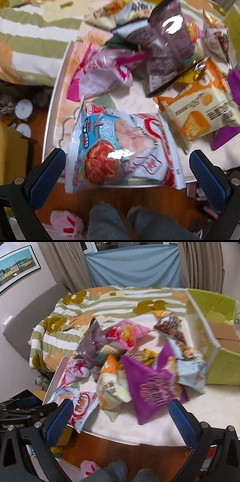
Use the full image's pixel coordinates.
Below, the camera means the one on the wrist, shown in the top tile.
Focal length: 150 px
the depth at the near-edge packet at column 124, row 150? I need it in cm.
13.3 cm
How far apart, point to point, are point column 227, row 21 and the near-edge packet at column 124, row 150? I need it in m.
0.489 m
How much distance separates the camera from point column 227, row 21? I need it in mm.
283 mm
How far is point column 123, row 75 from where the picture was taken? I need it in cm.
18.4 cm
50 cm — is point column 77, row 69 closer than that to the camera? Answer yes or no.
yes
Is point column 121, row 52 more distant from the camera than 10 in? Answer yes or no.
no
